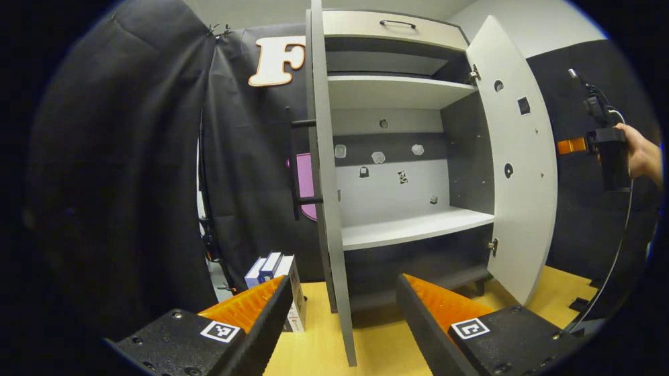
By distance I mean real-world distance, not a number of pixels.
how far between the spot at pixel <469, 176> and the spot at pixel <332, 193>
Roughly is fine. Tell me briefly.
Approximately 61 cm.

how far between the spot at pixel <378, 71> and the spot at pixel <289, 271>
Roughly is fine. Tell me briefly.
Approximately 83 cm.

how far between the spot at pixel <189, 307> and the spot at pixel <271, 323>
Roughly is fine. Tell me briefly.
Approximately 80 cm.

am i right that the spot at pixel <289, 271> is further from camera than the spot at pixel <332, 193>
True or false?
True.

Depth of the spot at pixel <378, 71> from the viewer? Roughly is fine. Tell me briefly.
It's 70 cm away.

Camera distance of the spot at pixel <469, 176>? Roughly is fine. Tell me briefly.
62 cm from the camera.

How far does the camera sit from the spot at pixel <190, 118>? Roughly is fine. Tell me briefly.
Depth: 61 cm.

